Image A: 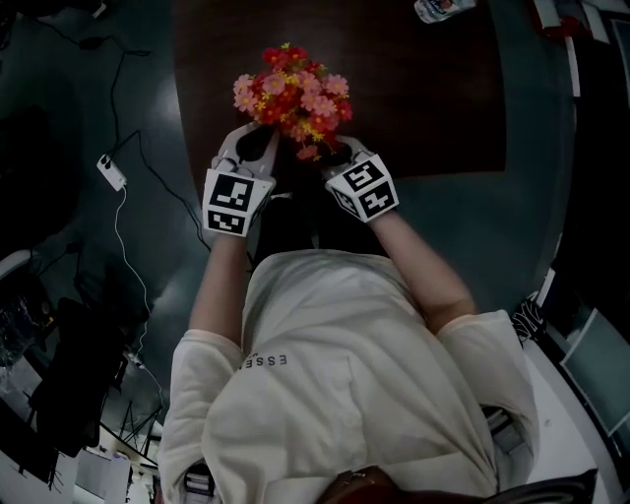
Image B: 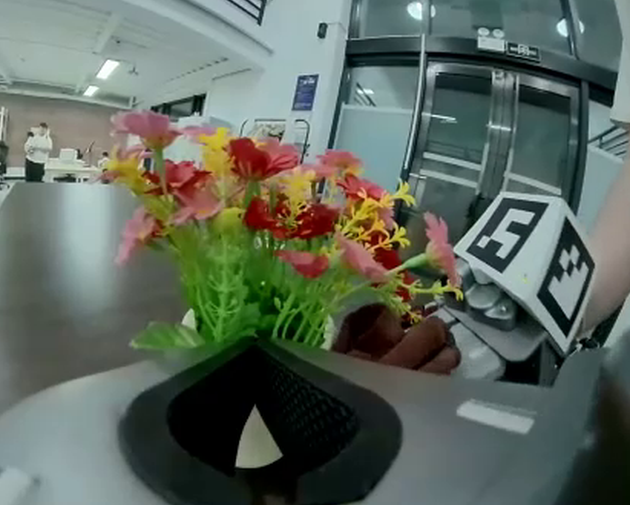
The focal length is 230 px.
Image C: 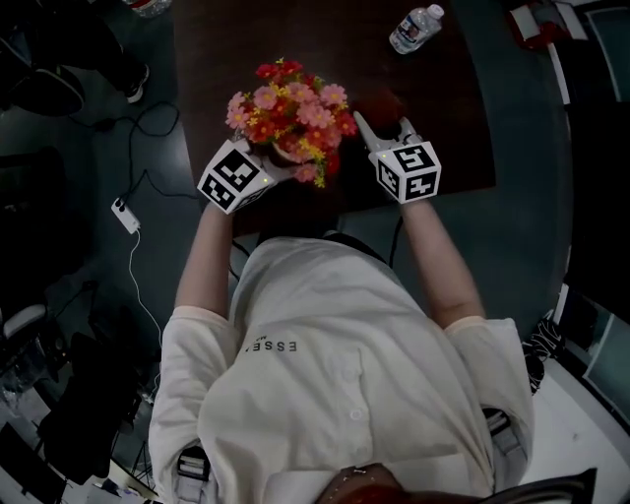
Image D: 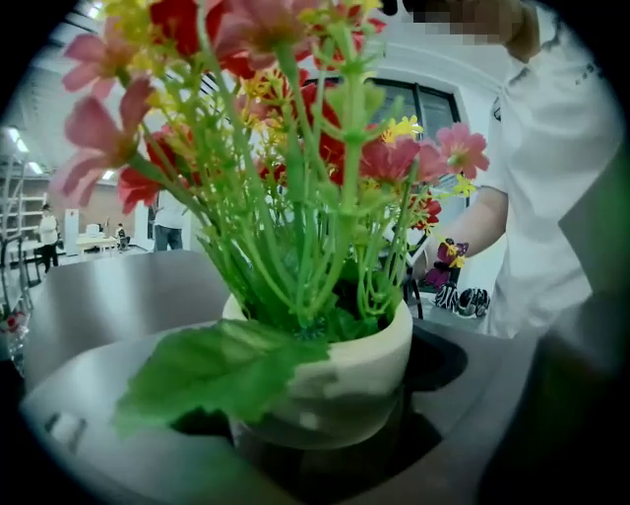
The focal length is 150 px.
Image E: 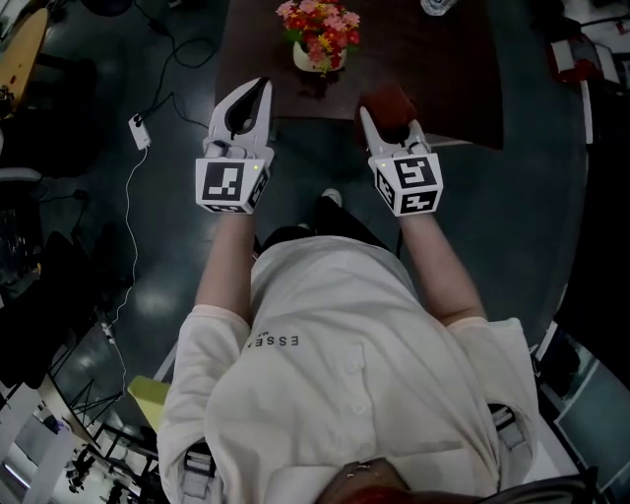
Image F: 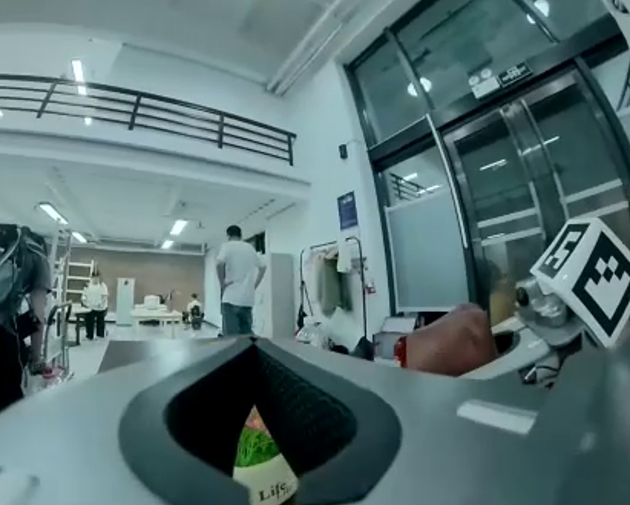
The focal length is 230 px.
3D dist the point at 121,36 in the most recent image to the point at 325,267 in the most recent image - 492 cm
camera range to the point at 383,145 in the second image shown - 257 cm
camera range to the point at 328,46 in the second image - 224 cm
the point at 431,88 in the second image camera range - 216 cm
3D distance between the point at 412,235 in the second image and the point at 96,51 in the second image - 516 cm
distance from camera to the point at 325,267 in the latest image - 274 cm
